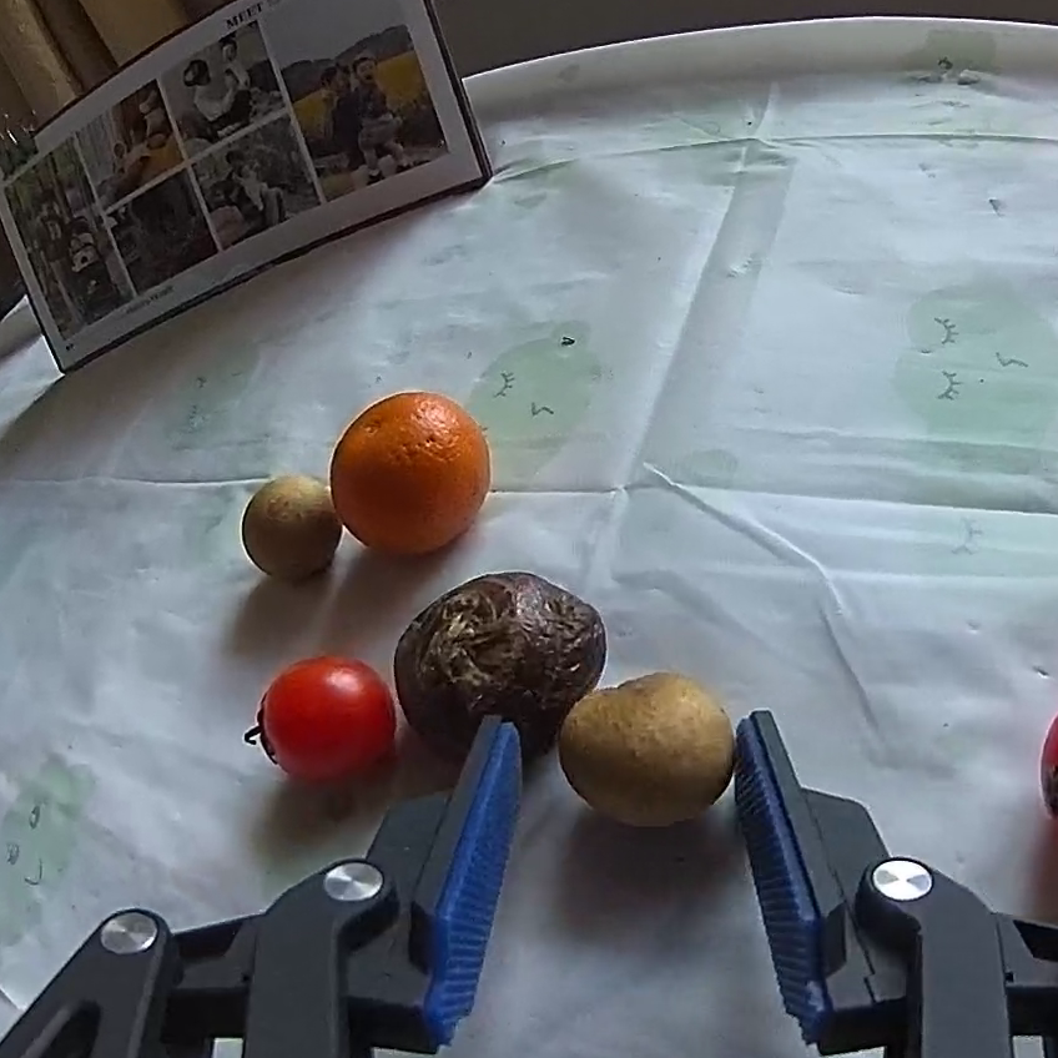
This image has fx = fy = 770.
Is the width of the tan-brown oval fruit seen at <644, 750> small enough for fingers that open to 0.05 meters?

yes

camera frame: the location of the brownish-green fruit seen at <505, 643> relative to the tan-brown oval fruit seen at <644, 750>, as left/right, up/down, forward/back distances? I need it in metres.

0.023 meters left; 0.014 meters up; 0.018 meters forward

